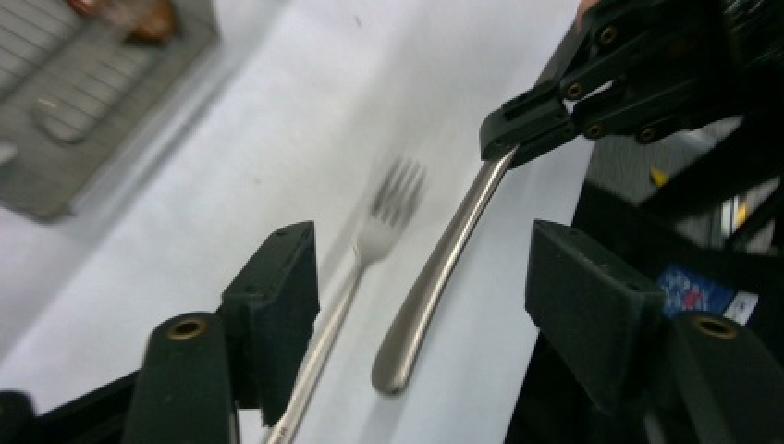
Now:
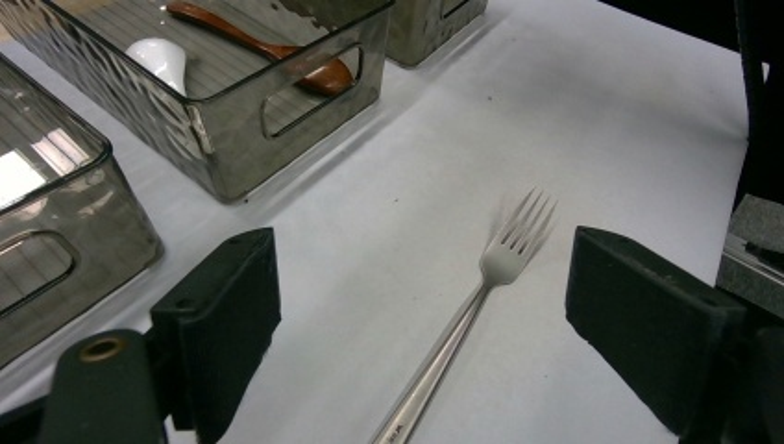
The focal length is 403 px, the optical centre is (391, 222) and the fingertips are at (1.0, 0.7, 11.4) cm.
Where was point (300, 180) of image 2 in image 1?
[137, 174]
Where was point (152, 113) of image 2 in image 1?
out of view
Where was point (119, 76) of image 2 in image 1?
out of view
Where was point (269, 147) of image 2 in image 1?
[84, 134]
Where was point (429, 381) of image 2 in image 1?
[308, 377]
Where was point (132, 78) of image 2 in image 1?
out of view
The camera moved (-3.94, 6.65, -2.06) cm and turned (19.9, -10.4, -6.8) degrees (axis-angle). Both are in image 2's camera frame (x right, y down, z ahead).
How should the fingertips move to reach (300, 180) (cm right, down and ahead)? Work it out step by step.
In image 1: (137, 174)
Lens distortion: small
Without the rotation = (137, 174) rotated by (-19.9, 10.4, 6.8) degrees = (227, 290)
Parallax in y = 290 − 180 = 110 px
Pixels from centre = 290 − 222 = 68 px
Depth = (focal length × move down − pixels from centre × move ahead) ÷ parallax = (403 × 6.65 − 68 × (-2.06)) ÷ 110 = (2679.95 − (-140.08)) ÷ 110 = 2820.03 ÷ 110 = 25.6 cm
Right of the camera = (x − centre x) × depth ÷ focal length = (300 − 391) × 25.6 ÷ 403 = -5.8 cm
Down from the camera = (y − centre y) × depth ÷ focal length = (180 − 222) × 25.6 ÷ 403 = -2.7 cm
From the fingertips = (right, down, depth) − fingertips = (-5.8, -2.7, 25.6) − (1.0, 0.7, 11.4) = (-6.8, -3.4, 14.2) cm
Would the fingertips close on that exact spot? no
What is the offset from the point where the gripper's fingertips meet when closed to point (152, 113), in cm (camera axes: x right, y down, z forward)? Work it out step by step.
In image 1: out of view, so can't triangulate
Estimated depth ≈ 21.7 cm
Right of the camera = (x − centre x) × depth ÷ focal length = (152 − 391) × 21.7 ÷ 403 = -12.9 cm
Down from the camera = (y − centre y) × depth ÷ focal length = (113 − 222) × 21.7 ÷ 403 = -5.9 cm
From the fingertips = (right, down, depth) − fingertips = (-12.9, -5.9, 21.7) − (1.0, 0.7, 11.4) = (-13.9, -6.6, 10.3) cm
Would the fingertips close on that exact spot? no
